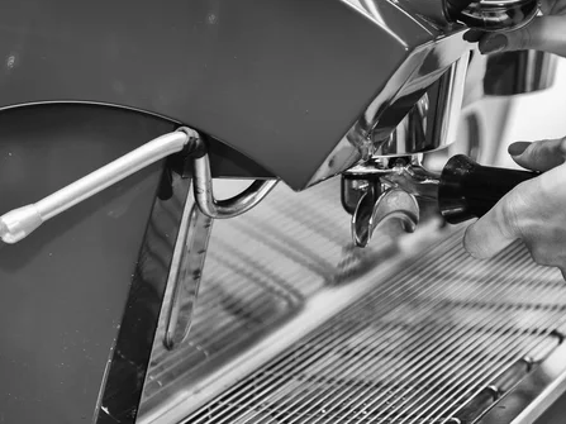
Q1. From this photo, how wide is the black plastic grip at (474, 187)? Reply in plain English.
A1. Best guess: 4.3 cm.

